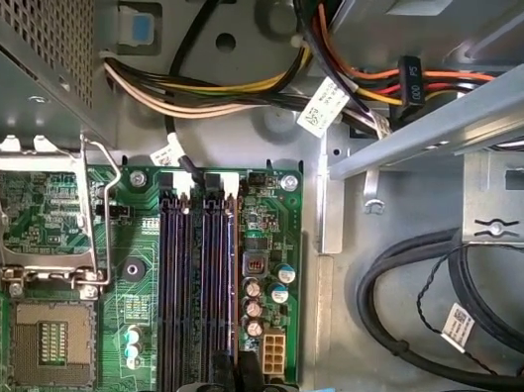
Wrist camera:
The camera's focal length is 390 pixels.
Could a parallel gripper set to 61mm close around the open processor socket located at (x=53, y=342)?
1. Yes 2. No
1. Yes
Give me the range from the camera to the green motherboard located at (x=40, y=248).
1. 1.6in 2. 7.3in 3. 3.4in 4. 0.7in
2. 7.3in
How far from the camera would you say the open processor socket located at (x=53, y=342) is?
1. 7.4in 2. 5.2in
1. 7.4in
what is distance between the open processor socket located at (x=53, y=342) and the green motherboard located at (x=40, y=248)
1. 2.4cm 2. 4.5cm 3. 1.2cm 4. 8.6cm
2. 4.5cm
